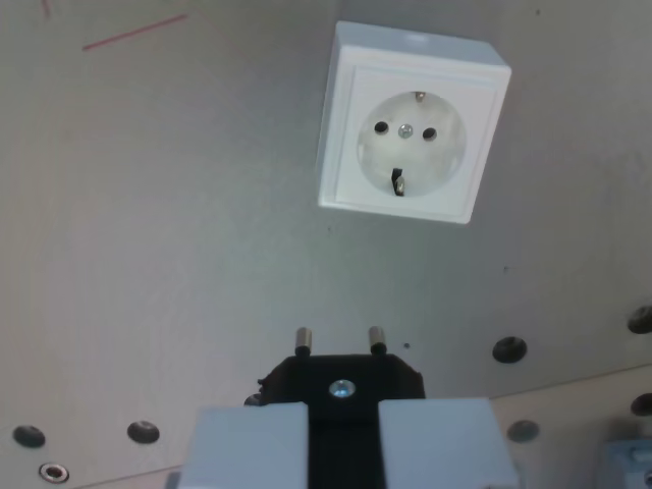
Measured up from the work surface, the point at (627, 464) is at 26mm.
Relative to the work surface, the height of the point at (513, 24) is 0mm.
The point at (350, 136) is 51mm above the work surface.
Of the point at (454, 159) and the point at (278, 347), the point at (454, 159) is higher.
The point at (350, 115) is 51mm above the work surface.
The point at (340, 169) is 50mm above the work surface.
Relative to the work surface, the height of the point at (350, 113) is 51mm.
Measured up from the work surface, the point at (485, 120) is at 52mm.
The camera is 267mm above the work surface.
